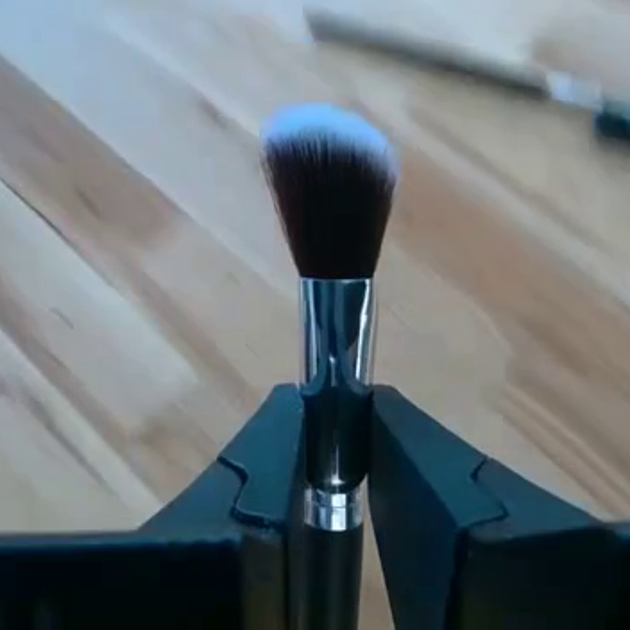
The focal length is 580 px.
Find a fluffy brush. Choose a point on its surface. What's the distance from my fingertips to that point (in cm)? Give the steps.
Where the fingertips would meet: pixel (342, 406), depth ≈ 10.9 cm
Fluffy brush: pixel (330, 237), depth ≈ 8.8 cm
Ahead = object depth - fingertip depth = 8.8 - 10.9 = -2.1 cm
Right of the fingertips ≈ -0.4 cm
Down from the fingertips ≈ -2.9 cm
Total distance = √(ahead² + right² + down²) = √((-2.1)² + (-0.4)² + (-2.9)²) = 3.6 cm
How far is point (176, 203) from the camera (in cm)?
24.0
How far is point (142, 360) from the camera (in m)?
0.227
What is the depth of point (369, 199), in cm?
8.7
